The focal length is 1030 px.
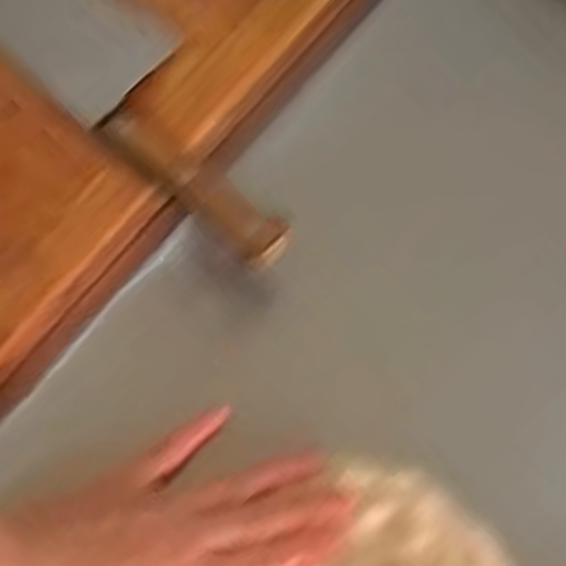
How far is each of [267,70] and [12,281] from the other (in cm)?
18.6

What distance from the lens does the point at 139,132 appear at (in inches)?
21.28

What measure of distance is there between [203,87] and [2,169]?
0.389ft

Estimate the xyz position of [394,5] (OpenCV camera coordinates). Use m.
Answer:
(0.077, -0.190, 0.700)

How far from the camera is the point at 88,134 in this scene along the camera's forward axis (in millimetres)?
551

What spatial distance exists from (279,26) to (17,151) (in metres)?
0.165

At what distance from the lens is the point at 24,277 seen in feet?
1.730

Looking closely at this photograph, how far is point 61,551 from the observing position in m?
0.455

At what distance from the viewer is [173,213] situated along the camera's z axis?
1.874 ft

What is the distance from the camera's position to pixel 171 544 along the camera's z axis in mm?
486

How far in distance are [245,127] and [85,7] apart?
4.55 inches

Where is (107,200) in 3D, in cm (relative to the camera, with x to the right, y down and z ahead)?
(-9.3, -4.4, 54.1)

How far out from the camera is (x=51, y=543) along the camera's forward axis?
1.491 ft

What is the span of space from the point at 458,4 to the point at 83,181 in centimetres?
31.0

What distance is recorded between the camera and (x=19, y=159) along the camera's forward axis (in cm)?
54.9

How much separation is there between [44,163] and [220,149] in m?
0.102

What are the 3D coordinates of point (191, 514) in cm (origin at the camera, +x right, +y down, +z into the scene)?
(-4.4, 11.0, 50.1)

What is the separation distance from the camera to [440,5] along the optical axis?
0.705 meters
